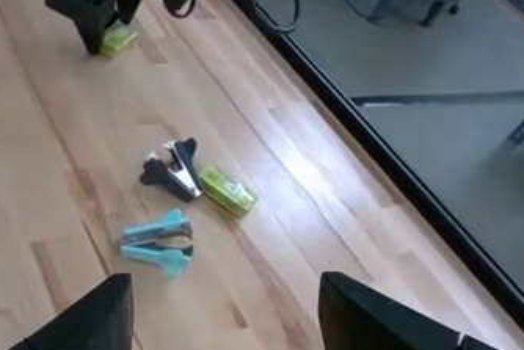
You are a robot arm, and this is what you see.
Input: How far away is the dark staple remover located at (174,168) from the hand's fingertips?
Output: It measures 13.4 in.
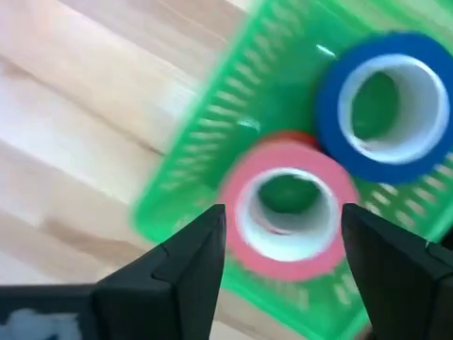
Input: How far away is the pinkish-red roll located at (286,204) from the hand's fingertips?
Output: It measures 3.0 in.
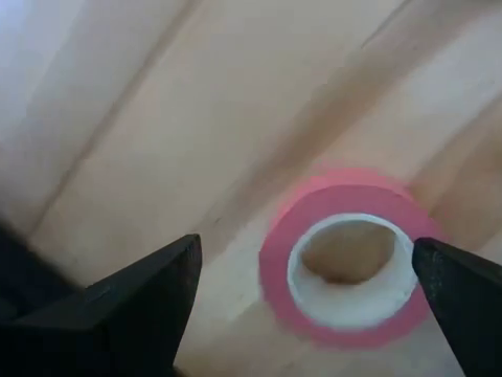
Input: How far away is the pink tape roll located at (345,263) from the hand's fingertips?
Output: It measures 1.6 in.
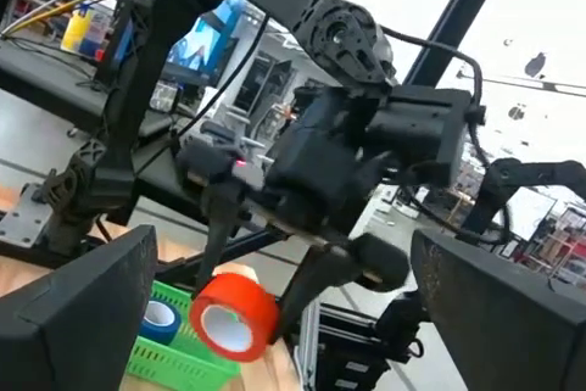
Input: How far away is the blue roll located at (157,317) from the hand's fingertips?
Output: It measures 16.6 in.
